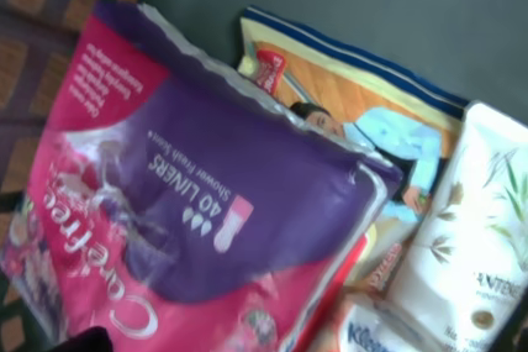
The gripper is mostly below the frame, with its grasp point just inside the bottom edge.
- how far forward along the gripper's axis is the white Pantene pouch located at x=516, y=179 relative to the finger tips
Use a full sentence.
- Along where the gripper points, the separation between its tips and the white Pantene pouch located at x=516, y=179 is 9.9 centimetres.
- My fingers vs the white Pantene pouch located at x=516, y=179: how far apart, left to right? Use a full sentence.
- The lateral move that lines the hand up with the white Pantene pouch located at x=516, y=179 is 9.7 centimetres right.
